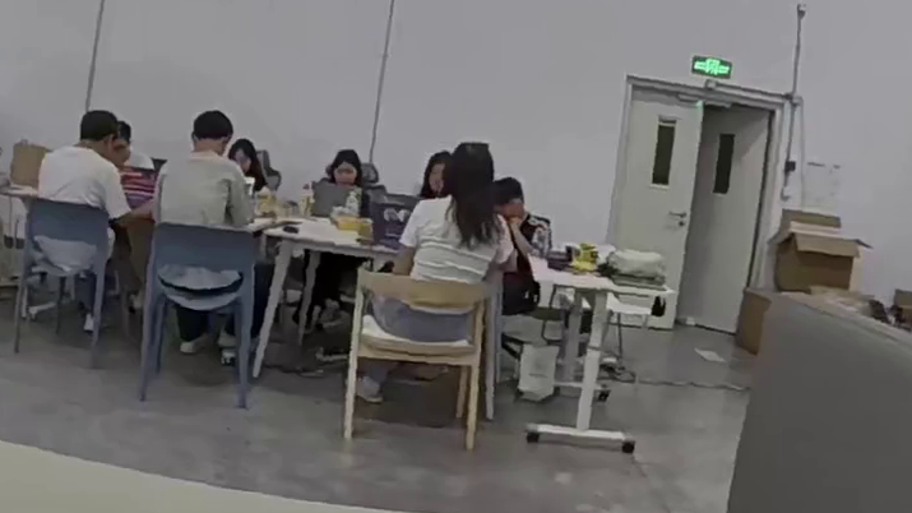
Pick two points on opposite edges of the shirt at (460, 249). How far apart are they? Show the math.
True size ≈ 41.9 cm
Endpoints: (404, 226), (500, 265)
Size in the image = √((500 − 404)² + (265 − 226)²) = 104 px
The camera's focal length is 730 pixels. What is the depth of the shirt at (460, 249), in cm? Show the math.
Distance = focal length × true size / size in the image = 730 × 41.9 / 104 = 294.1 cm
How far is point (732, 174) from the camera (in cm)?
656.7
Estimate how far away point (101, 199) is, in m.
3.24
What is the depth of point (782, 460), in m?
1.08
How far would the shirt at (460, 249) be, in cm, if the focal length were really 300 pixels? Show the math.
Distance = focal length × true size / size in the image = 300 × 41.9 / 104 = 120.9 cm
